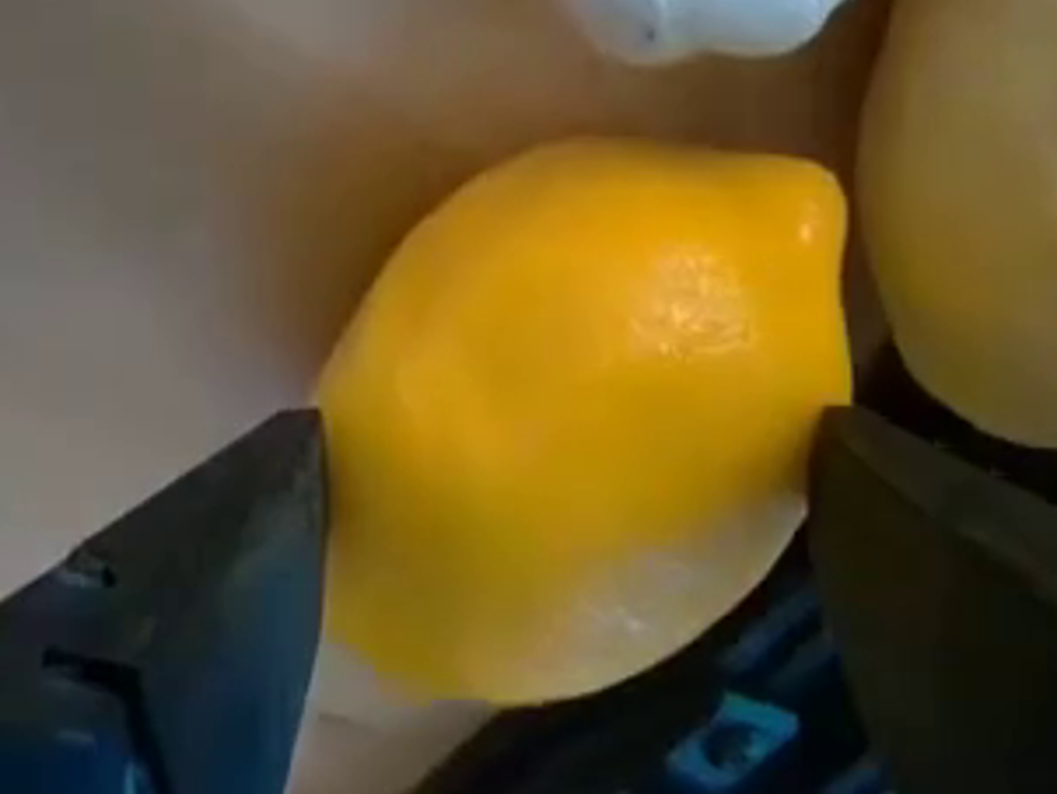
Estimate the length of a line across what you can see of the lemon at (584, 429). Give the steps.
Real span ≈ 5.6 cm
Edges: (578, 142), (591, 691)
Span in the image = √((591 − 578)² + (691 − 142)²) = 549 px
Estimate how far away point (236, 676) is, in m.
0.072
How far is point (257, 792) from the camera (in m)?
0.080
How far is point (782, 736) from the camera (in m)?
0.168
